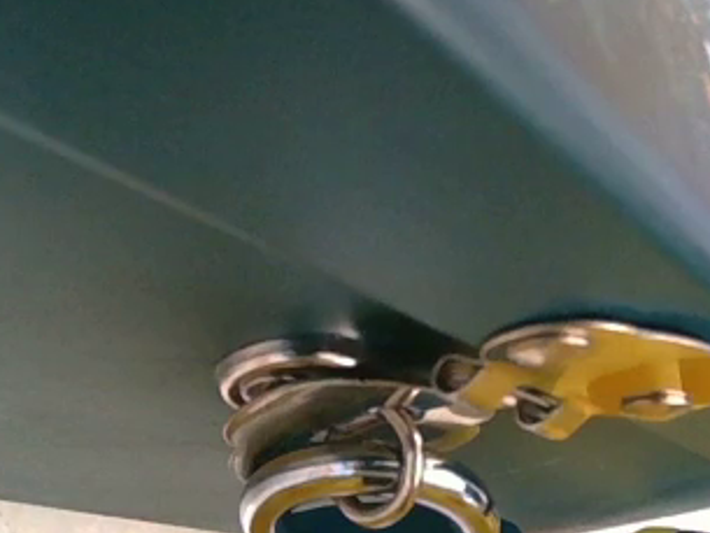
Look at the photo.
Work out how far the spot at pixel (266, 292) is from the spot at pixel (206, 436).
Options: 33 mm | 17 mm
33 mm
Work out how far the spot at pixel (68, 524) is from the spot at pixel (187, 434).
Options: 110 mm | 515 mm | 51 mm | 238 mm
51 mm
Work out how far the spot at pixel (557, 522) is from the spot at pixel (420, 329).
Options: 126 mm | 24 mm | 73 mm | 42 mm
73 mm
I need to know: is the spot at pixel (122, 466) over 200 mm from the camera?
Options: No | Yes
No
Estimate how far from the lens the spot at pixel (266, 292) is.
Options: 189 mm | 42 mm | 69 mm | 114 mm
69 mm
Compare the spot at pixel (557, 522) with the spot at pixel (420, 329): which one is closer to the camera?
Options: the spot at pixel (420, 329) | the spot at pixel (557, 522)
the spot at pixel (420, 329)
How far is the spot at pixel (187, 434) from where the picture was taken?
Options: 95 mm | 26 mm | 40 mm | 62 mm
95 mm
